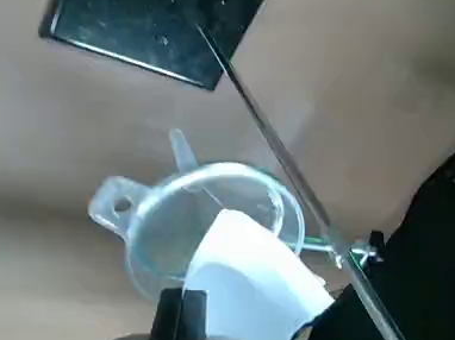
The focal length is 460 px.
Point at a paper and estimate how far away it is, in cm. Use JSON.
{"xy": [263, 295], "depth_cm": 17.5}
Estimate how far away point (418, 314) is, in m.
0.826
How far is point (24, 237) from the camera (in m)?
0.625
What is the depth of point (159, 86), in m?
0.543
